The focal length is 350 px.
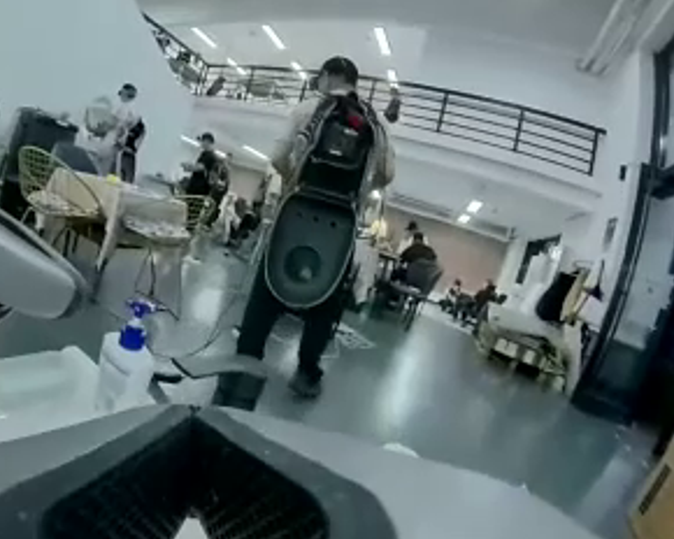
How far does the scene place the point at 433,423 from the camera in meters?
2.058

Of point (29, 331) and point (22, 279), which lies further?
point (29, 331)

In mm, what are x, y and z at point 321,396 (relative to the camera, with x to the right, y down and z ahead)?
(-54, 655, 1851)

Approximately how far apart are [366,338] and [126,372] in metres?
3.030

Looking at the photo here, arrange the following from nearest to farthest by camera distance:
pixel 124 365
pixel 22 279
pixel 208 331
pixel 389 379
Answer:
1. pixel 22 279
2. pixel 124 365
3. pixel 208 331
4. pixel 389 379

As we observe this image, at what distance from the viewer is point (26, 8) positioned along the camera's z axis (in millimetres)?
1784

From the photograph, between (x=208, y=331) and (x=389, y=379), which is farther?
(x=389, y=379)

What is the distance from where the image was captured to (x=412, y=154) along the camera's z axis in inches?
231.01

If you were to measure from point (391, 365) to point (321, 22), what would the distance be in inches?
283.53

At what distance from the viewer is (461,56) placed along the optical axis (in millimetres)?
5895

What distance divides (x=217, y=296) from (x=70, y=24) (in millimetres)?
3282

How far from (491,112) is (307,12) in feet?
13.809

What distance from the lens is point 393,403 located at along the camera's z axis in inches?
84.25

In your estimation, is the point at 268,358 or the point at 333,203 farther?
the point at 268,358

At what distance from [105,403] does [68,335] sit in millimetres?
1283

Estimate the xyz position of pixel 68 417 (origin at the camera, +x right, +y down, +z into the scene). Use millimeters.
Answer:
(-291, 185, 314)

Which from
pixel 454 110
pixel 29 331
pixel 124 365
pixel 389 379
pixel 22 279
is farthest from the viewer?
pixel 454 110

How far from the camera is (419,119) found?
236.98 inches

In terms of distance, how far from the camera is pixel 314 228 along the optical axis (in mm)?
1446

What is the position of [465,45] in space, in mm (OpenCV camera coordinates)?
(2544, -3800, 5875)

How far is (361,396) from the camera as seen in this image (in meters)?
2.051

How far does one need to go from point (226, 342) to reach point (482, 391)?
7.101 ft

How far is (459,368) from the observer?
3.460 metres
